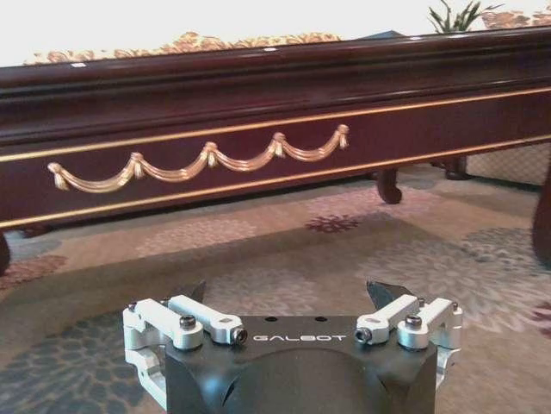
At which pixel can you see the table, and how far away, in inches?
(257, 129), 20.4 inches
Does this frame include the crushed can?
No.
